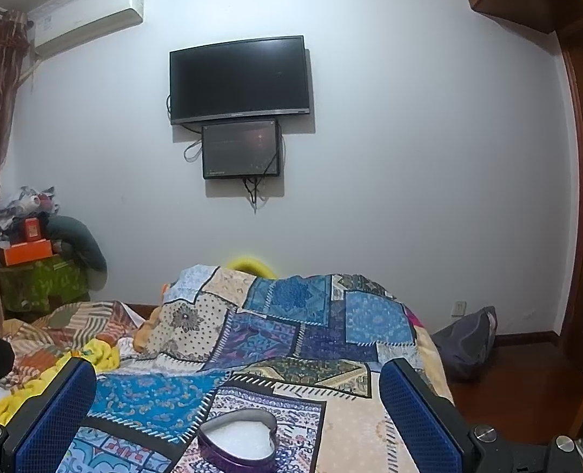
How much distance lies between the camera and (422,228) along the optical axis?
5.516 ft

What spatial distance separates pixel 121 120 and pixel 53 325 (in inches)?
48.52

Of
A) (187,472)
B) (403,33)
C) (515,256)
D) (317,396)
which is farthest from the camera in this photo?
(515,256)

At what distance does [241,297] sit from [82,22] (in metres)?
1.981

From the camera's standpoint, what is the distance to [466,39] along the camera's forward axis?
1.496 meters

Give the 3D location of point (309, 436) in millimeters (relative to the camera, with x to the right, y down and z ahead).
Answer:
(33, 269, 396)

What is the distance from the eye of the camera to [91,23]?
4.868 ft

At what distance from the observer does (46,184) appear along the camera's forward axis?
5.828ft

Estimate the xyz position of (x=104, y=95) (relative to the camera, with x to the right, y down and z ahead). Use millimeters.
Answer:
(-1091, -899, 1680)

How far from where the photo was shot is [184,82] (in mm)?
1576

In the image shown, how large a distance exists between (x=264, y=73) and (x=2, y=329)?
1.652 m

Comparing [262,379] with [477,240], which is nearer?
[262,379]

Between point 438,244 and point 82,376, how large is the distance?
182.2cm

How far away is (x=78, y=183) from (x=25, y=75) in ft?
3.518

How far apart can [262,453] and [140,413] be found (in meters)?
0.209

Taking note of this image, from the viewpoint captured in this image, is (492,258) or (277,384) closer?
(277,384)

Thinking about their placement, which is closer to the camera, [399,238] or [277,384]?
[277,384]

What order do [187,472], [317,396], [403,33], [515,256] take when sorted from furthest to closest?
1. [515,256]
2. [403,33]
3. [317,396]
4. [187,472]

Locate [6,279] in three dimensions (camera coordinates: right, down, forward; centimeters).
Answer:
(-159.2, 21.0, 136.5)

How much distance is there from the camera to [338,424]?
1.391ft

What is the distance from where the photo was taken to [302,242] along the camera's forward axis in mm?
1738

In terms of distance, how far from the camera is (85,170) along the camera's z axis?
175.1 centimetres

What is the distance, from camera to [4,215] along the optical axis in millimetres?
1462
